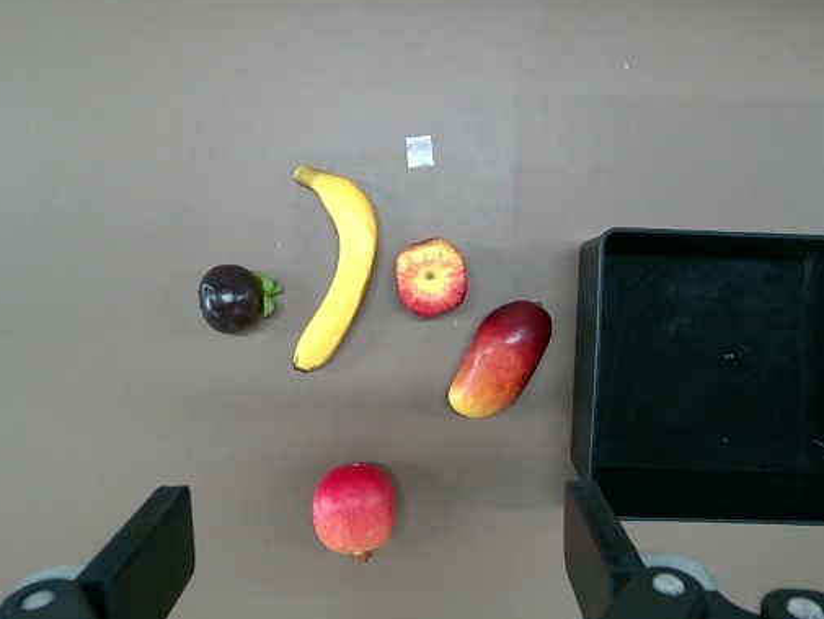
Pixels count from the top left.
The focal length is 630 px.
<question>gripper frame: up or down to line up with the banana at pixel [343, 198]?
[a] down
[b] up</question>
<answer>b</answer>
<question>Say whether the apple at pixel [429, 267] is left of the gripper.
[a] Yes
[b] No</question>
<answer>b</answer>
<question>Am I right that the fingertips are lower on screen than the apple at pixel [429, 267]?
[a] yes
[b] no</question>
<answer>a</answer>
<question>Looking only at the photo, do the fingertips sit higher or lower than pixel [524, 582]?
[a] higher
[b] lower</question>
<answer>a</answer>
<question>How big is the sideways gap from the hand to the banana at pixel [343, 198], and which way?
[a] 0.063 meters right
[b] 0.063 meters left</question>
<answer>b</answer>
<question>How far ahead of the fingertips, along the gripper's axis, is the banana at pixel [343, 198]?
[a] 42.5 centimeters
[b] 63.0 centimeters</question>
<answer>a</answer>
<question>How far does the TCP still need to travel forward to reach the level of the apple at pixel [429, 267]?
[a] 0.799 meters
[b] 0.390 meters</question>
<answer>b</answer>
